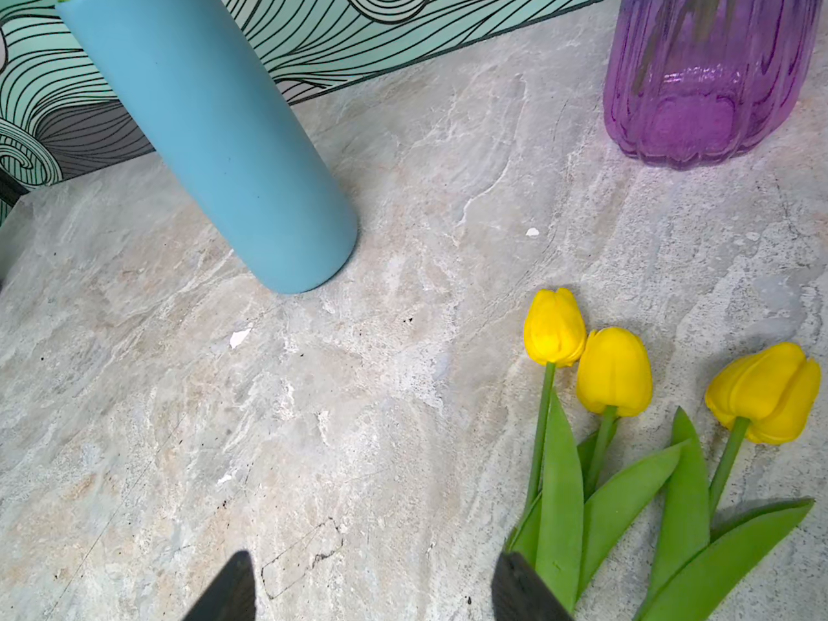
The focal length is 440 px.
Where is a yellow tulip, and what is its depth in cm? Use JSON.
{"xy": [553, 321], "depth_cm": 24.9}
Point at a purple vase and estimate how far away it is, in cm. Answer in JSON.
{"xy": [713, 43], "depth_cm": 23.6}
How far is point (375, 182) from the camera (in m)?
0.418
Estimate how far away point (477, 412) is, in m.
0.272
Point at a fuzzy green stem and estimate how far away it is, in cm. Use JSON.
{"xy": [742, 423], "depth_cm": 20.3}
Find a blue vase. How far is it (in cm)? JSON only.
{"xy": [152, 24], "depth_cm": 22.1}
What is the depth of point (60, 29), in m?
0.550
